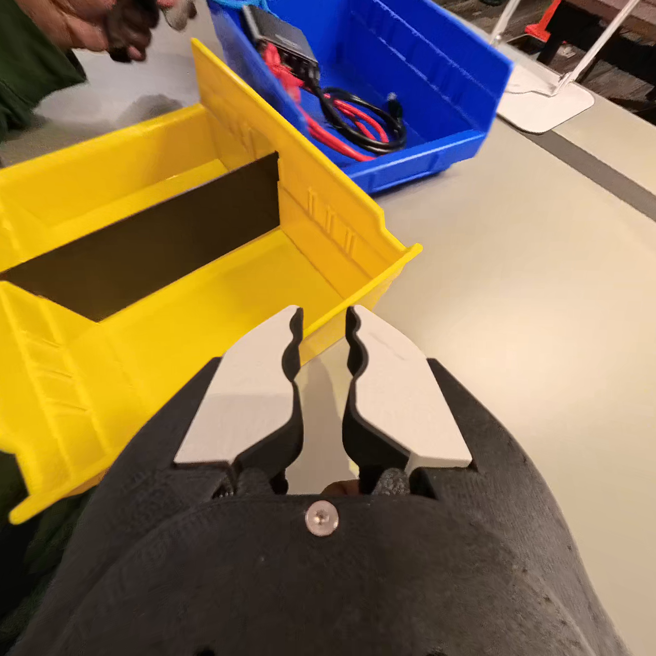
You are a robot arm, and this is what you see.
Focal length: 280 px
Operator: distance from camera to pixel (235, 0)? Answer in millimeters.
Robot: It's 265 mm away.
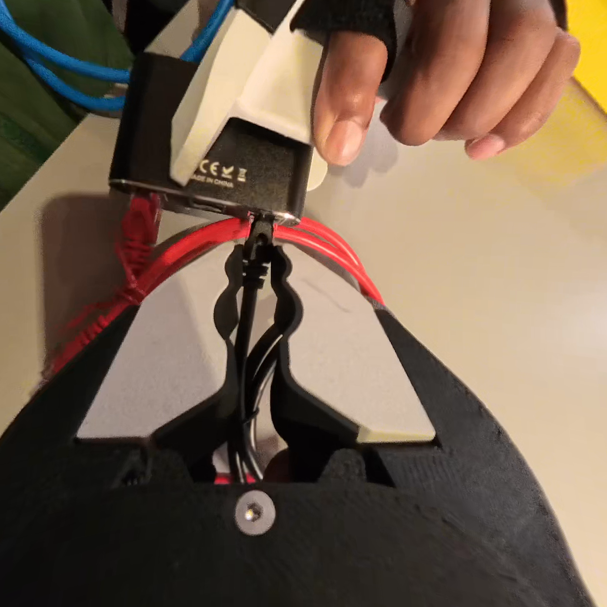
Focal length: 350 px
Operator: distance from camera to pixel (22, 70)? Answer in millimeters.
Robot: It's 142 mm away.
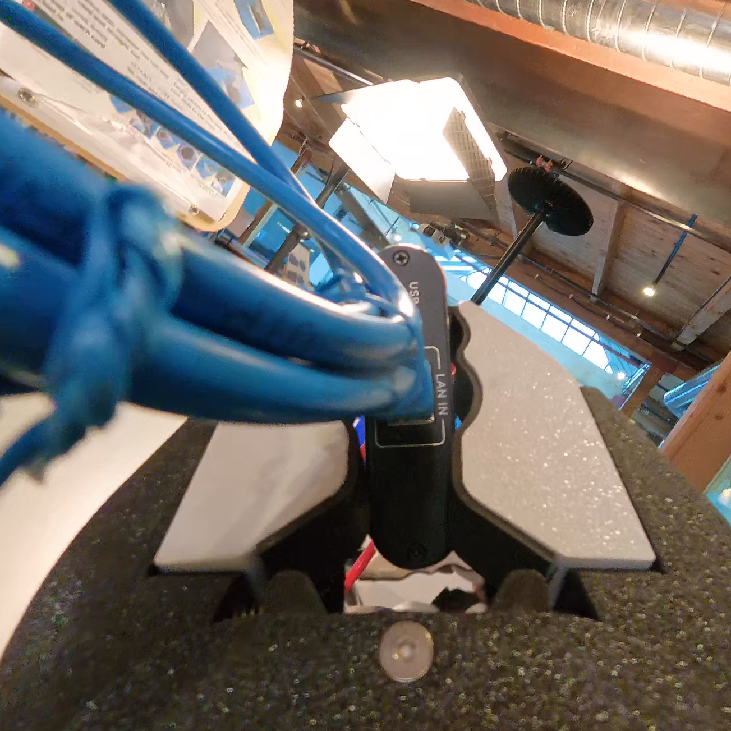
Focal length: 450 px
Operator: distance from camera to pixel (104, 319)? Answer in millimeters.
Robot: It's 42 mm away.
